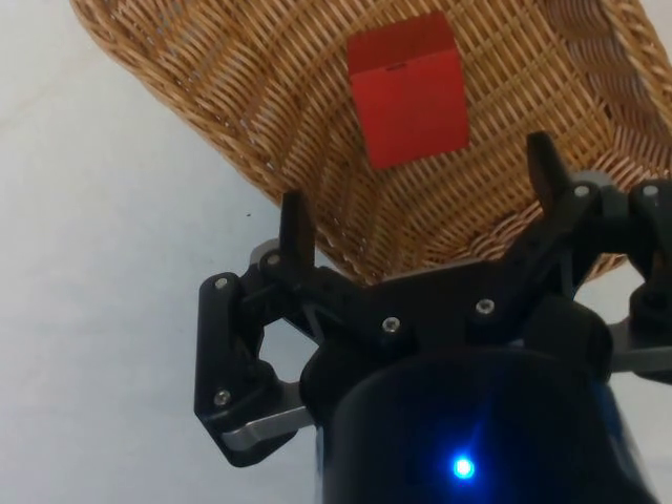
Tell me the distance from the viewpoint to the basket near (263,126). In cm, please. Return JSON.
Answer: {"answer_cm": 33}
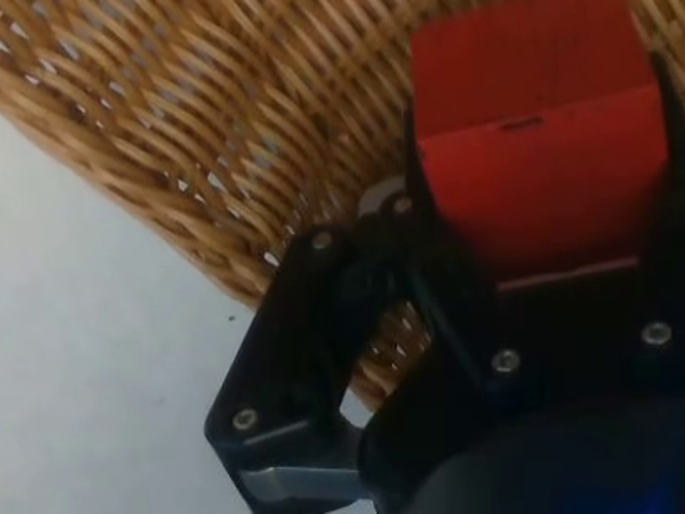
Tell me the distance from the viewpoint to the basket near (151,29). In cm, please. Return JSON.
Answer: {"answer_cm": 26}
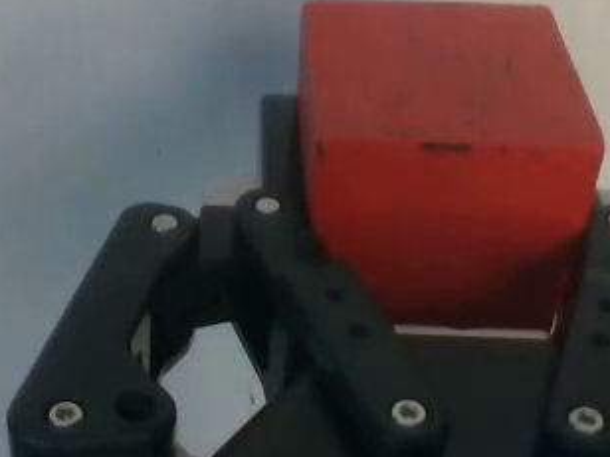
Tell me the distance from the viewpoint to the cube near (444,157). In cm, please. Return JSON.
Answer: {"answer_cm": 17}
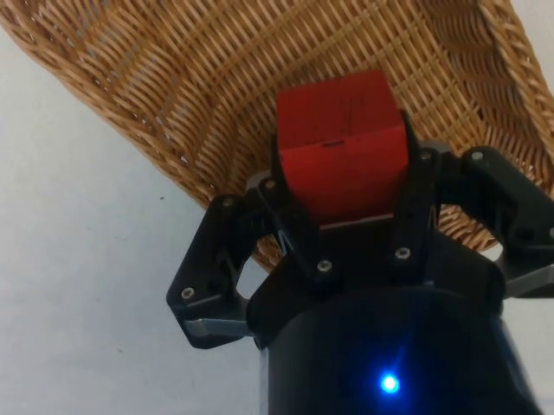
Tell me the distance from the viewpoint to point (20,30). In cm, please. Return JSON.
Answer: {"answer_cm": 24}
